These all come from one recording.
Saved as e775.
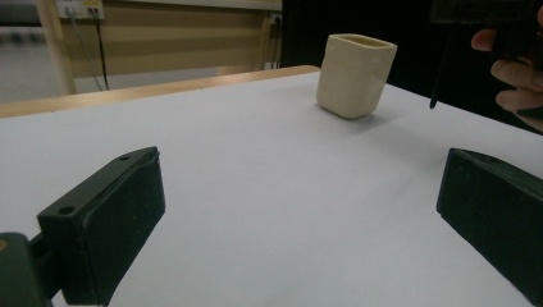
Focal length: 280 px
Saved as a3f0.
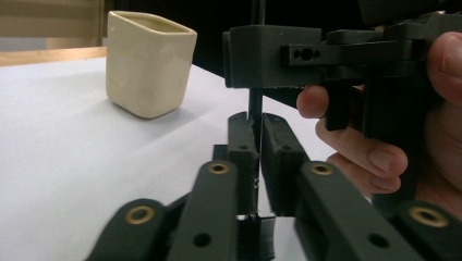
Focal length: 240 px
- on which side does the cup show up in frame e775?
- Right
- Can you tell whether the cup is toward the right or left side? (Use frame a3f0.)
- Left
